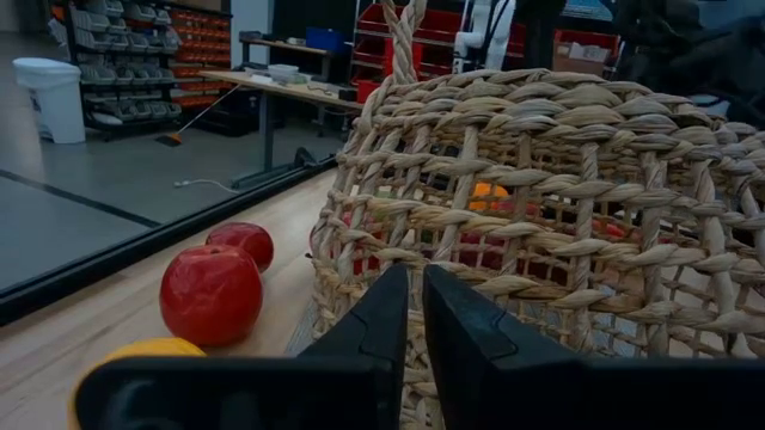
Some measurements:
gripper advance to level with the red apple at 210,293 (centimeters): 15.0
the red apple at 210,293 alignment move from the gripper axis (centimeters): left: 13.9; down: 9.4
